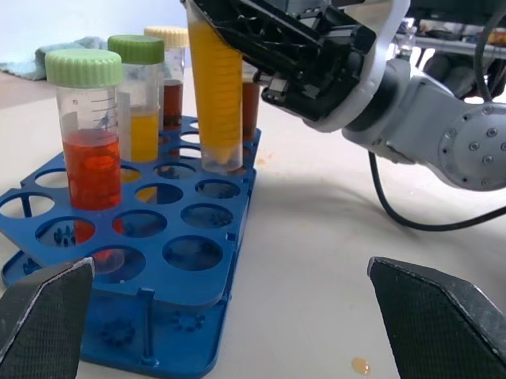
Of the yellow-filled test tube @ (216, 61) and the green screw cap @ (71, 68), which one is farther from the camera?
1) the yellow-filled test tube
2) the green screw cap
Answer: 1) the yellow-filled test tube
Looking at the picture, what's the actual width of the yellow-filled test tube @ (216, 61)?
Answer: 1 inch.
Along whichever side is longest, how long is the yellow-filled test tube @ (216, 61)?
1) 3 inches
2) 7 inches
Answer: 1) 3 inches
